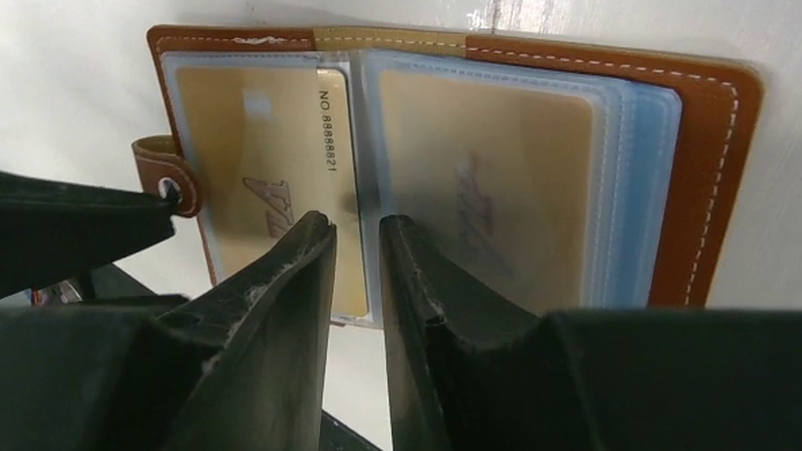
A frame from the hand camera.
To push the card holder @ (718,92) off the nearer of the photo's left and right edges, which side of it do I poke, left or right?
left
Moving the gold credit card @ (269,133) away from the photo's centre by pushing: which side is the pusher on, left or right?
right
